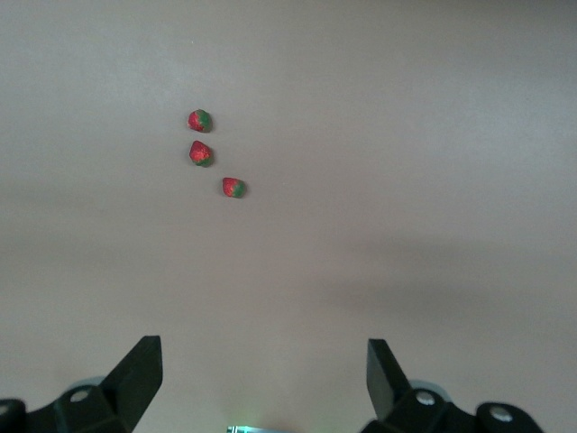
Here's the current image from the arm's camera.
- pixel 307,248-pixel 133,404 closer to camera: Pixel 133,404.
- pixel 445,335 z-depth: 63.9 cm.
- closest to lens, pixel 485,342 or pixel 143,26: Pixel 143,26.
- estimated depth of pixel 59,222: 59.0 cm.
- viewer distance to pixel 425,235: 59.8 cm.
